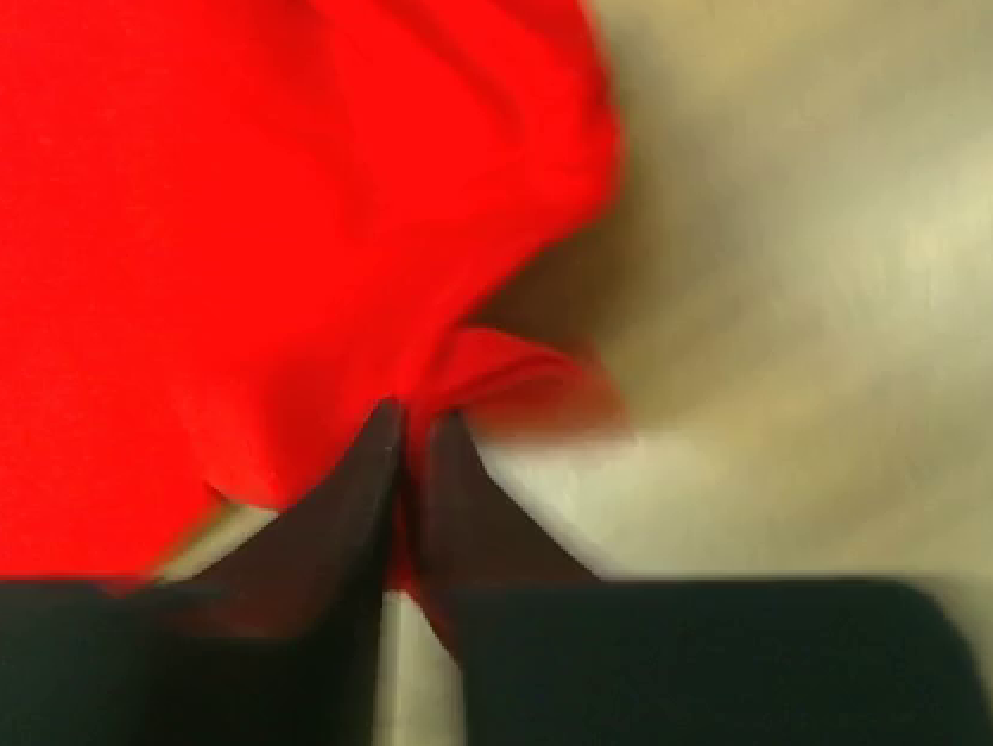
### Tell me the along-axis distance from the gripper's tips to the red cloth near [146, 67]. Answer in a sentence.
Only counting the approach direction, the red cloth near [146, 67] is forward of the fingertip plane by 20.2 cm.

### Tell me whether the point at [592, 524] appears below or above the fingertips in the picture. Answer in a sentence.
The point at [592, 524] appears below the fingertips in the picture.

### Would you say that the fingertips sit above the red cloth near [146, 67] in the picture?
No.

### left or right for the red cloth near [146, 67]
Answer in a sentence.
In the photo, the red cloth near [146, 67] is found to the left of the gripper.

